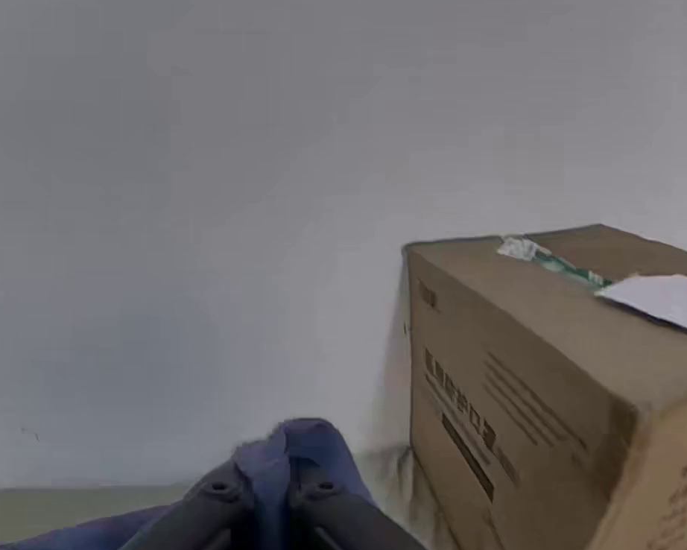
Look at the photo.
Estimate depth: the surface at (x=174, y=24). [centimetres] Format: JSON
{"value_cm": 63.3}
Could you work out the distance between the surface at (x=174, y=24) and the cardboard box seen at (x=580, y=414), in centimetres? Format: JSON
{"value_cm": 83.5}
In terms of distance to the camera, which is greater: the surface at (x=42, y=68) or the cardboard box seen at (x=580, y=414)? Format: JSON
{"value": "surface at (x=42, y=68)"}
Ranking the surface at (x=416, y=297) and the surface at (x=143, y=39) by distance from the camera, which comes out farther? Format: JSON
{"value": "surface at (x=416, y=297)"}
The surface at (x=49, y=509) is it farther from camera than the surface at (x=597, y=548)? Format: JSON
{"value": true}
